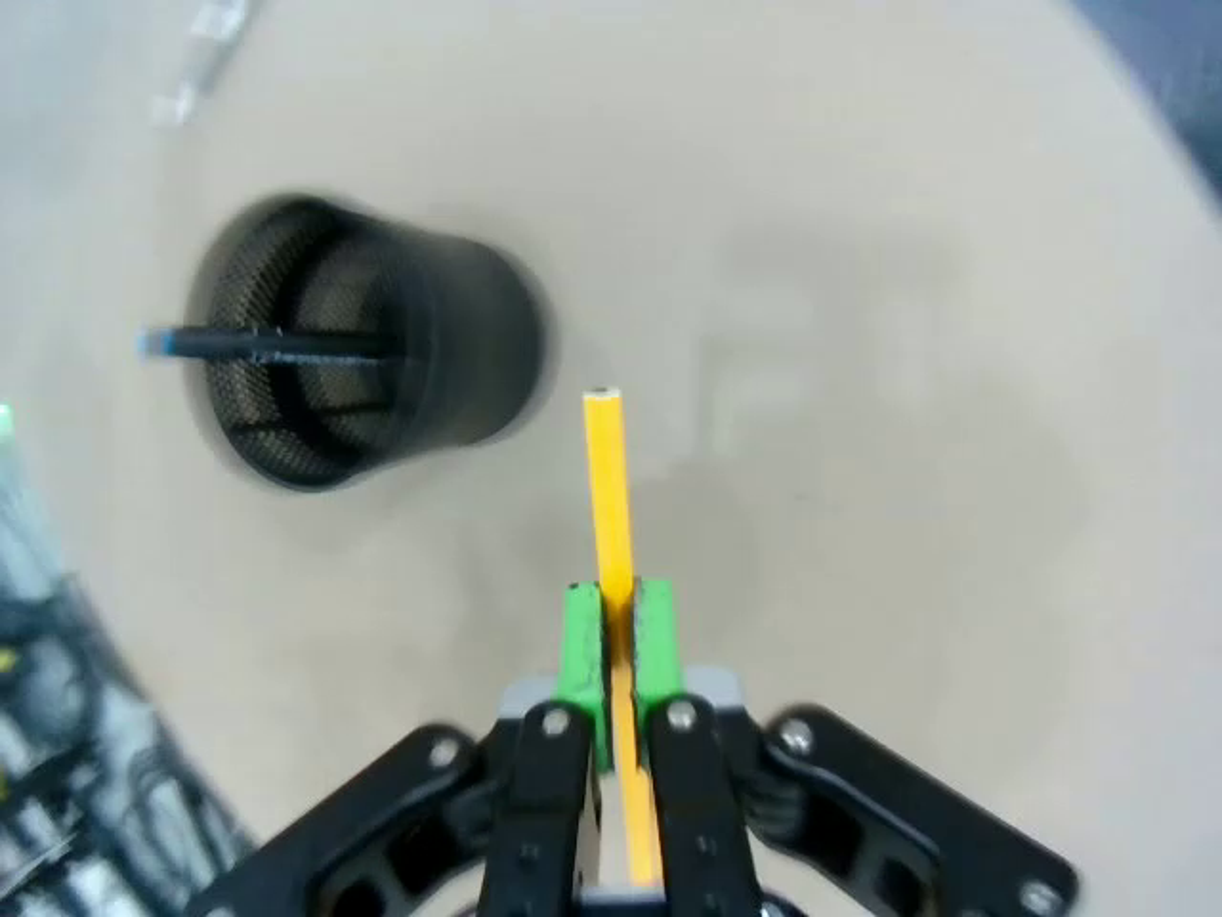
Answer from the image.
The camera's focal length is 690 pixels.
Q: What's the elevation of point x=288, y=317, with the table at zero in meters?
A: It's 0.057m up.
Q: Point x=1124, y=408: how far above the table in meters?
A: Its height is 0.000m.
